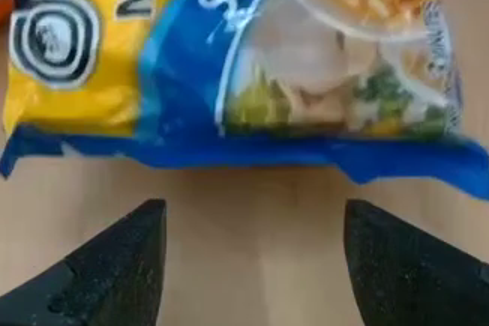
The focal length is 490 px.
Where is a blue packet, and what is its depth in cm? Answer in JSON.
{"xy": [234, 8], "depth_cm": 11.2}
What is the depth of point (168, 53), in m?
0.11
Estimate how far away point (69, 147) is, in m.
0.11
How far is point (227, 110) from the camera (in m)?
0.11
